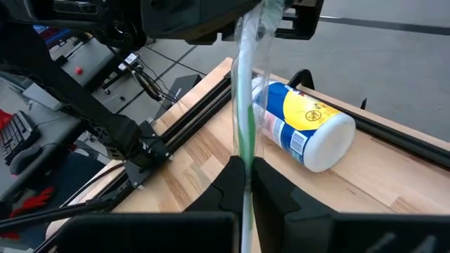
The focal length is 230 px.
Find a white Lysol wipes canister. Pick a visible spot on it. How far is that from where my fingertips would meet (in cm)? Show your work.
Where the fingertips would meet: pixel (247, 166), depth: about 10.9 cm
White Lysol wipes canister: pixel (311, 129), depth: about 35.0 cm
Ahead = object depth - fingertip depth = 35.0 - 10.9 = 24.1 cm
Right of the fingertips: about 12.1 cm
Down from the fingertips: about -1.6 cm
Straight-line distance = sqrt(ahead^2 + right^2 + down^2) = sqrt(24.1^2 + 12.1^2 + (-1.6)^2) = 27.0 cm
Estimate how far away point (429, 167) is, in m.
0.343
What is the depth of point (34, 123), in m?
1.009
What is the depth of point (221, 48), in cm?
269.4
